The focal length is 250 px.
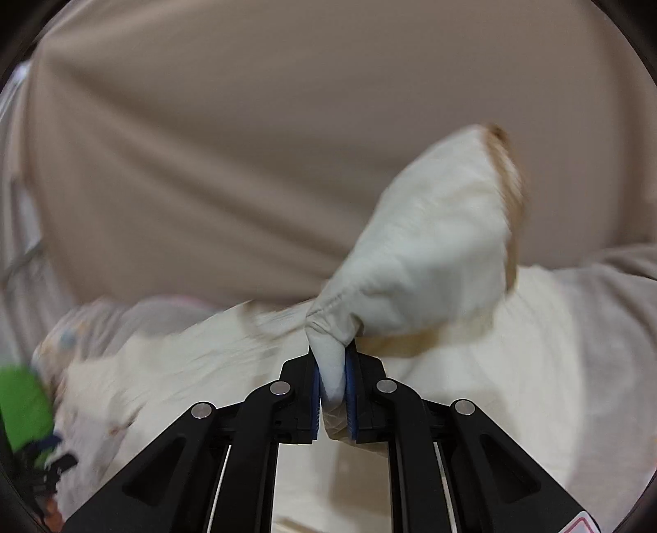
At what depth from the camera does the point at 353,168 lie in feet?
0.751

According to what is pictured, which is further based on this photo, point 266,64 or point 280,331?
point 280,331

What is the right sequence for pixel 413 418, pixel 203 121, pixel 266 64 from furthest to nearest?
pixel 203 121 > pixel 266 64 > pixel 413 418

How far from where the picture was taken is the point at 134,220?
325 mm

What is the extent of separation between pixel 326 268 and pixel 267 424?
0.272 m

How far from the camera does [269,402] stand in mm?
71

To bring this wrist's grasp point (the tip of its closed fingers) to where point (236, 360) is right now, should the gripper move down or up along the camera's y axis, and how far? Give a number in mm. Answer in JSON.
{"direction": "down", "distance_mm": 85}

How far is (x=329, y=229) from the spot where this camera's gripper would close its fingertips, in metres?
0.178

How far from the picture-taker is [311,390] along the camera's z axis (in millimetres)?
82

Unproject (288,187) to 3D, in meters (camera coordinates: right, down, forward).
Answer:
(-0.044, -0.093, 0.252)

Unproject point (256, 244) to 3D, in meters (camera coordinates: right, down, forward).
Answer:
(-0.094, -0.041, 0.315)

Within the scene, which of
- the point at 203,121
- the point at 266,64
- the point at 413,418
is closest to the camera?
the point at 413,418

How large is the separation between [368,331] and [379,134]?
180 mm

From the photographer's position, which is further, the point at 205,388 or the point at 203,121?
the point at 205,388

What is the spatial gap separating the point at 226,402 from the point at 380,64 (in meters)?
0.391

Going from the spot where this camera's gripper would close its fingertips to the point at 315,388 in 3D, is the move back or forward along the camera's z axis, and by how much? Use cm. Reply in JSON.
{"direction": "back", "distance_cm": 4.5}

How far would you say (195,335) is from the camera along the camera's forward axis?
16.00 inches

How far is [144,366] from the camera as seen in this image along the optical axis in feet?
1.183

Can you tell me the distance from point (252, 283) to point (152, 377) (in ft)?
0.866

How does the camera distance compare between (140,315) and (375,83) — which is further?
(140,315)

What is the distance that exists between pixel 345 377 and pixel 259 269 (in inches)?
10.96

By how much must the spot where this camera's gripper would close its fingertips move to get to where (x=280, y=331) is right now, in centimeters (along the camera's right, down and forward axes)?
(-7.2, 4.3, 22.4)

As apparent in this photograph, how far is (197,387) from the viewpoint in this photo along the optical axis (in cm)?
31.2

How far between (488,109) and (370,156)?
0.129 meters

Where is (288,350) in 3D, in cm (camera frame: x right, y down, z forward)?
(-5.4, 9.5, 31.4)

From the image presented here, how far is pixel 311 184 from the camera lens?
247 millimetres

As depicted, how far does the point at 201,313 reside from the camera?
0.432m
